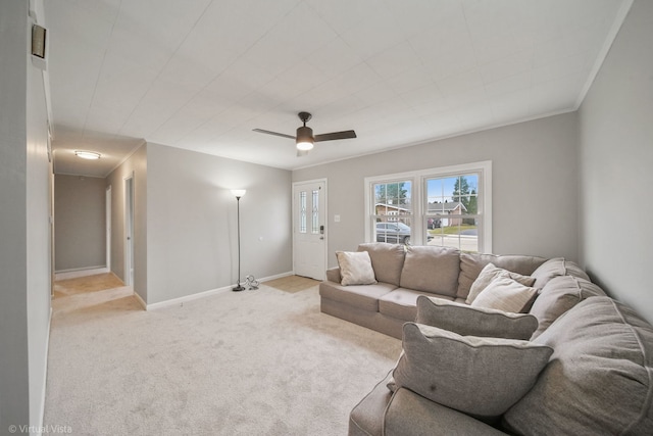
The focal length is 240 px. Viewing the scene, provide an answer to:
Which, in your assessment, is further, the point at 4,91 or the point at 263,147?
the point at 263,147

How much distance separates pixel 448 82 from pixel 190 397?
329cm

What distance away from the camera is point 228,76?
1.97 meters

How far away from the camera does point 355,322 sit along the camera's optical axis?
2.99 metres

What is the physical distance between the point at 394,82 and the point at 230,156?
10.9 ft

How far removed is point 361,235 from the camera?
445 cm

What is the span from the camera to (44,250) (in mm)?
1937

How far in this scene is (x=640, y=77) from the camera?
1.28 m

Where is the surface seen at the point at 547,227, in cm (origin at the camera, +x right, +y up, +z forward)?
(256, -11, 281)

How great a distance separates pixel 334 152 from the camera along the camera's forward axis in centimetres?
429

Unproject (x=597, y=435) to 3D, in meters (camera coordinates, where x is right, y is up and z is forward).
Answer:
(0.69, -0.56, 0.62)

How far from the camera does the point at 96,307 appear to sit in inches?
141

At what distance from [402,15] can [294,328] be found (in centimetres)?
302

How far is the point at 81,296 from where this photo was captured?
4.09m

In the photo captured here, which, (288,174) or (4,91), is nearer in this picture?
(4,91)

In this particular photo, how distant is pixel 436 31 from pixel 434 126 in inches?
68.3

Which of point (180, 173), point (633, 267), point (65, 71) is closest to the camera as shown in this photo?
point (633, 267)

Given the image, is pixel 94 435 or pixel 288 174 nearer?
pixel 94 435

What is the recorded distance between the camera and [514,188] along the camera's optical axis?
3.00 metres

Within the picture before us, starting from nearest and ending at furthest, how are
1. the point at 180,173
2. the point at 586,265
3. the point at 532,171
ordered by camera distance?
the point at 586,265
the point at 532,171
the point at 180,173

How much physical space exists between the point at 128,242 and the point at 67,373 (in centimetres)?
318

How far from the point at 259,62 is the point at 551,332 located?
7.78 ft

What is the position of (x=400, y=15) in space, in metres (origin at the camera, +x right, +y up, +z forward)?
(0.43, 1.17, 1.40)
